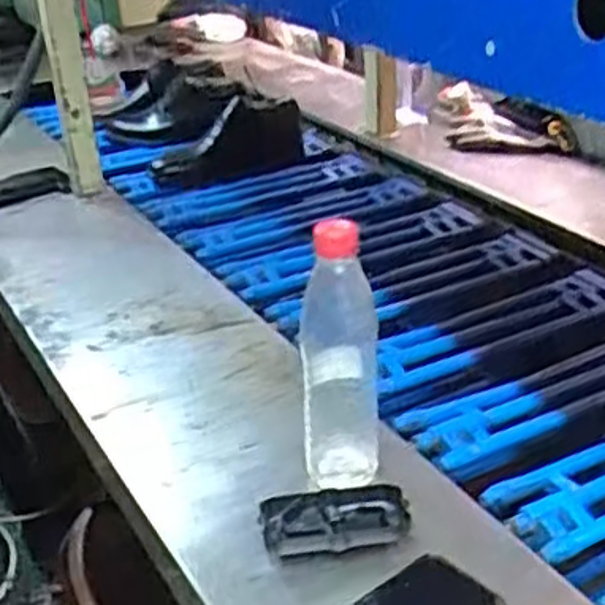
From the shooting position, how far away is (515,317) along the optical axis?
3.696 feet

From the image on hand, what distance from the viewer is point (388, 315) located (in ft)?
3.801

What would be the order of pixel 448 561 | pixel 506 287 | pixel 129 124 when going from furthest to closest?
pixel 129 124, pixel 506 287, pixel 448 561

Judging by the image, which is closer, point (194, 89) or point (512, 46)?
point (512, 46)

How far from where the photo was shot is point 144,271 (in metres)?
1.183

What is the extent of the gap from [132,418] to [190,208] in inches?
27.81

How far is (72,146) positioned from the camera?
1449 mm

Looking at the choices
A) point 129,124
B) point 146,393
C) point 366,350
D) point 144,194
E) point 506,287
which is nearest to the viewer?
point 366,350

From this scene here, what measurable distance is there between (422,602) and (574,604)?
107 millimetres

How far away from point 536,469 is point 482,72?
0.410 meters

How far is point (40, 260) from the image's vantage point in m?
1.229

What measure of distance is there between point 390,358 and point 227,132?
2.417ft

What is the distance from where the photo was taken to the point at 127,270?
1184 millimetres

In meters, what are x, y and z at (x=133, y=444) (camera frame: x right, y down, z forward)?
(-0.155, 0.130, 0.852)

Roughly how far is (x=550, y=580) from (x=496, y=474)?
19.8 cm

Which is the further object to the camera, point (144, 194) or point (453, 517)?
point (144, 194)

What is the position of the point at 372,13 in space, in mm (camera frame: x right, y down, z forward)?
(52, -212, 694)

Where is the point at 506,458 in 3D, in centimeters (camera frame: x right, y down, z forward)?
(19.5, 14.9, 87.2)

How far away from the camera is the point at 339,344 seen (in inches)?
29.36

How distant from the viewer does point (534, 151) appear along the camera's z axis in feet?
5.225

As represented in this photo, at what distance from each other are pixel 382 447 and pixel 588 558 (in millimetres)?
193

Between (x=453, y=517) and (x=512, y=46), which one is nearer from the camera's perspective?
(x=512, y=46)

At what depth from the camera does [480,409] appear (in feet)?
3.064
